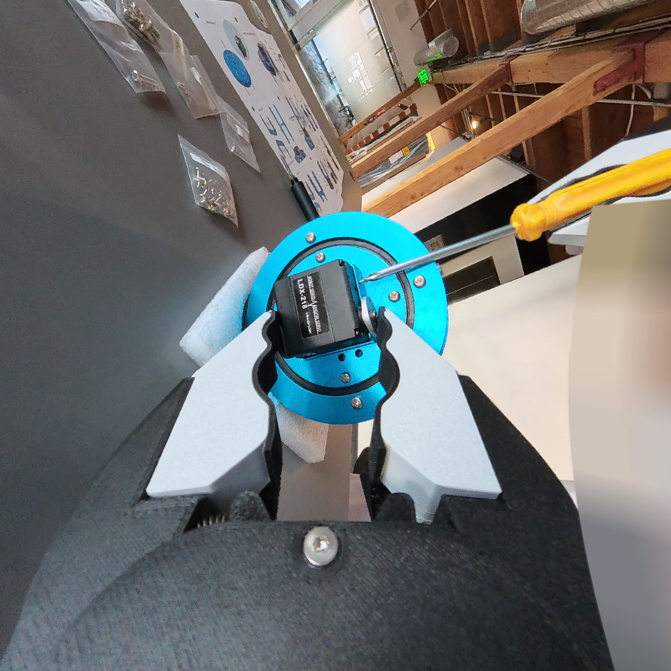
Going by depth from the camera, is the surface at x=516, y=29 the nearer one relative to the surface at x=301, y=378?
no

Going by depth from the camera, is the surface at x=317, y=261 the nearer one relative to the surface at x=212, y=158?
yes

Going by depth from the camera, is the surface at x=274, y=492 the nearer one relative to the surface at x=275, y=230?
yes

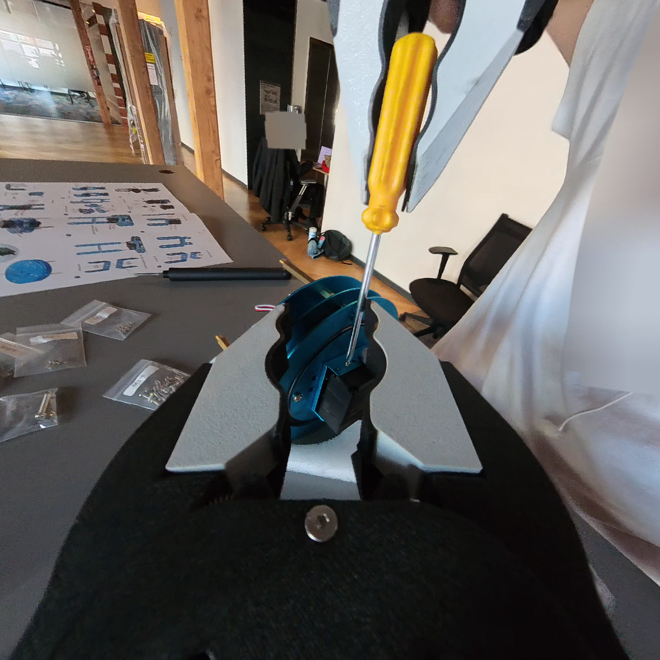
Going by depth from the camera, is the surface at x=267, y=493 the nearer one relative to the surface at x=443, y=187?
yes

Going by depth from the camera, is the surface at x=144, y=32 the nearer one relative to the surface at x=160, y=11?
yes

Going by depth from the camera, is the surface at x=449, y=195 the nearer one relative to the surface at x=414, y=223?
yes

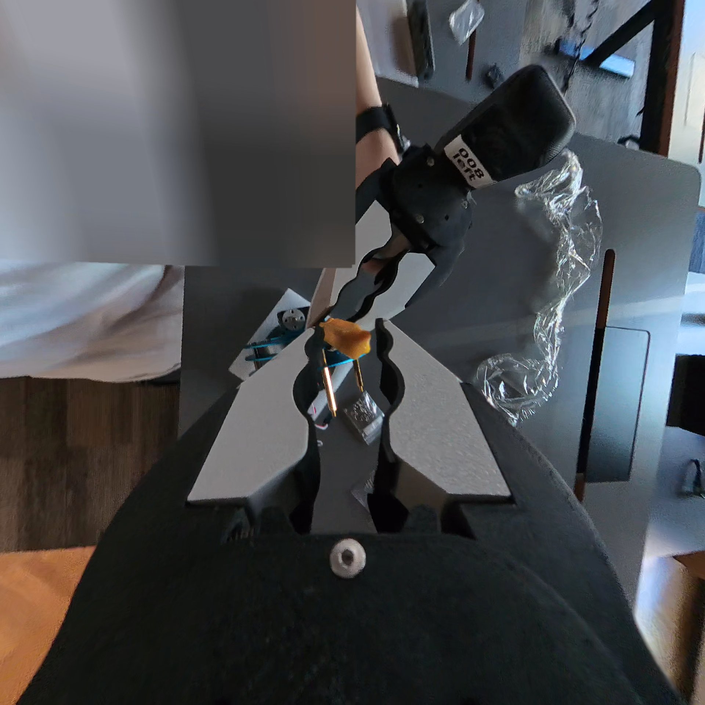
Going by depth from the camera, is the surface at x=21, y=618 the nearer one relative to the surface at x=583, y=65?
yes

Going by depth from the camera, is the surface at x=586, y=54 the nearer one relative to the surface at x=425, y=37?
no

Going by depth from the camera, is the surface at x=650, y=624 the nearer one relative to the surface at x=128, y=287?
no

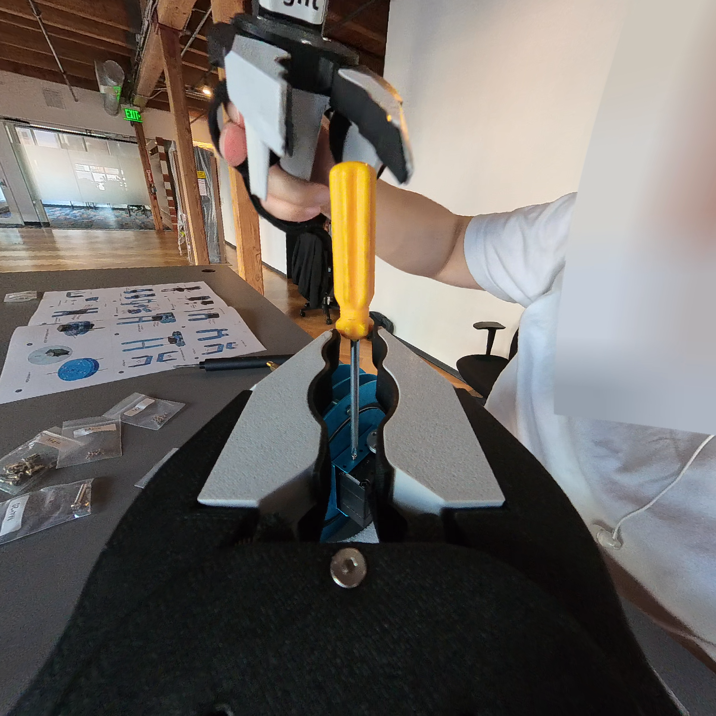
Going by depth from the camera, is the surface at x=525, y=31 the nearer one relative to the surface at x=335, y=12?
yes

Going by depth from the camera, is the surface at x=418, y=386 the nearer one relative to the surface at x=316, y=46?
yes

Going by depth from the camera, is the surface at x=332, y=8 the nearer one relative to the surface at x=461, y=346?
no

